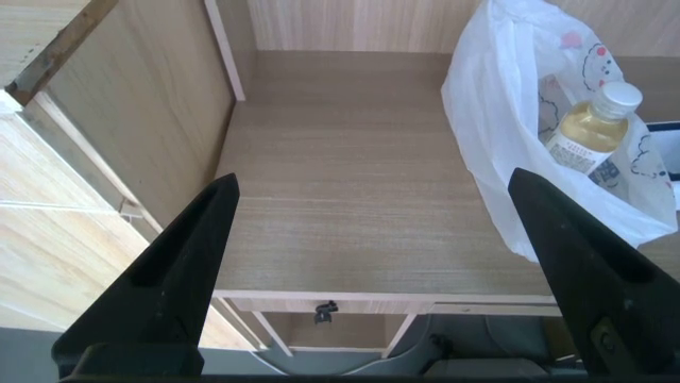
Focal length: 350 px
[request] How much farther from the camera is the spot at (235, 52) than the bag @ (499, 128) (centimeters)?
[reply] 13.4
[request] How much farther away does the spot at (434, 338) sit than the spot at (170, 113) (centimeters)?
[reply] 63.9
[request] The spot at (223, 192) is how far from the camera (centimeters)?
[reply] 11.5
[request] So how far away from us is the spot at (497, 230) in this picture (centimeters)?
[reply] 46.5
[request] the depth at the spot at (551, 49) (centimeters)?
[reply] 50.7
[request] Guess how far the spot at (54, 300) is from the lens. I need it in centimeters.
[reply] 65.2
